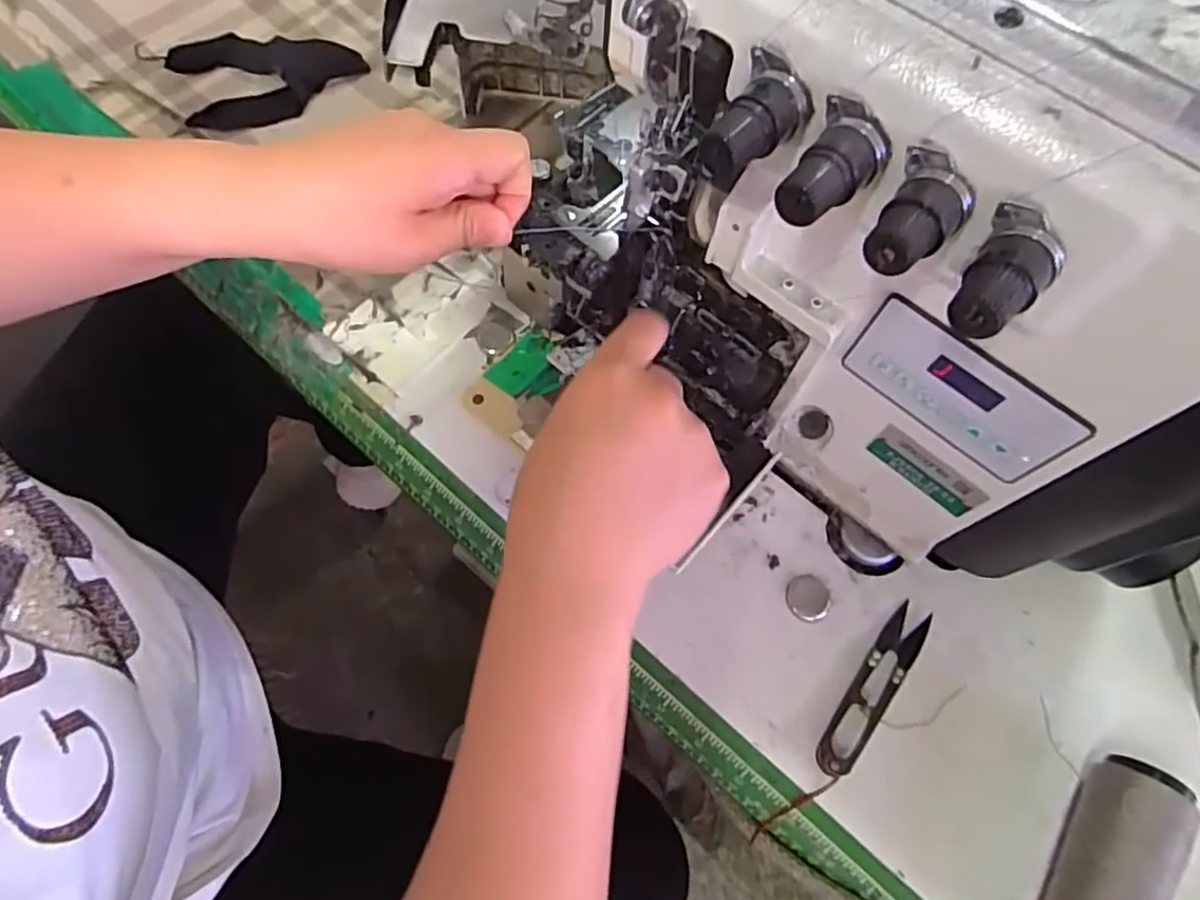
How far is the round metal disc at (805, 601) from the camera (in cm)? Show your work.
Endpoints: (808, 573), (808, 623)
Physical size: about 2.7 cm
Size in pixels = 623 - 573 = 50 px
Focal length: about 660 px
Distance = focal length * physical size / size in pixels = 660 * 2.7 / 50 = 35.6 cm
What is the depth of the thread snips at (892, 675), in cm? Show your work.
Endpoints: (930, 614), (833, 778)
Physical size: about 9.8 cm
Size in pixels = sqrt((930 - 833)^2 + (778 - 614)^2) = 191 px
Distance = focal length * physical size / size in pixels = 660 * 9.8 / 191 = 33.9 cm
